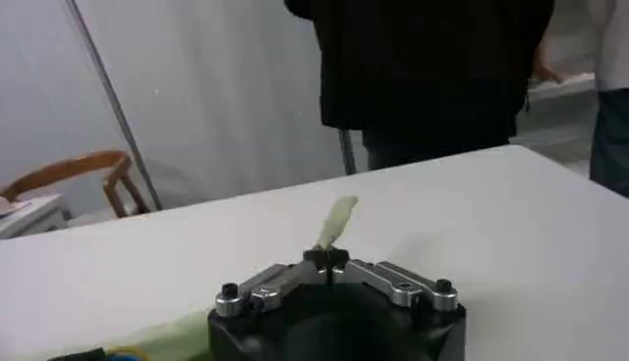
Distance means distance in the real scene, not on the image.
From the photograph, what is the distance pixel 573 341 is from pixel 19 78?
254.5 centimetres

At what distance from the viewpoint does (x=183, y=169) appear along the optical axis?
1.991m

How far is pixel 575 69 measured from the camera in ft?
4.250

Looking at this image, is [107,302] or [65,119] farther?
[65,119]

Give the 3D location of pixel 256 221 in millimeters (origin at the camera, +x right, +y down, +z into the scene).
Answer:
(-107, 59, 557)

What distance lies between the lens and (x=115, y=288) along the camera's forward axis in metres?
0.458

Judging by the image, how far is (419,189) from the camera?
1.773ft

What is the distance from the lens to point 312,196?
60.1cm

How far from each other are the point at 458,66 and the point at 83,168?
6.105 ft

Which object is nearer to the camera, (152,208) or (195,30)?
(195,30)

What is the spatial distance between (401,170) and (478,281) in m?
0.316

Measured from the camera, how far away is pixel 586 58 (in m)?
1.401

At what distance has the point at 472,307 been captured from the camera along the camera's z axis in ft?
1.011

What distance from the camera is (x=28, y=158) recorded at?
1989 millimetres

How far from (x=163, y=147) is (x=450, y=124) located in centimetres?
173.8

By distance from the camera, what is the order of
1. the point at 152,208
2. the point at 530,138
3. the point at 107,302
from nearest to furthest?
the point at 107,302
the point at 530,138
the point at 152,208

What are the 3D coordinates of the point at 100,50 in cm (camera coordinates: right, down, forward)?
(-117.7, -73.5, 173.8)

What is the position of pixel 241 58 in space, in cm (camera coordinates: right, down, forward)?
(-41.5, -69.0, 174.3)

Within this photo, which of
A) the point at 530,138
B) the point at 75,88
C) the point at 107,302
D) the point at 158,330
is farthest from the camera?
the point at 75,88

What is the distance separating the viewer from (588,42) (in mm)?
1436

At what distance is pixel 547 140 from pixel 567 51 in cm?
40.3

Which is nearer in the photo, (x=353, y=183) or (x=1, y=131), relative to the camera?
(x=353, y=183)

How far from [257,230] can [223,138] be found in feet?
4.913
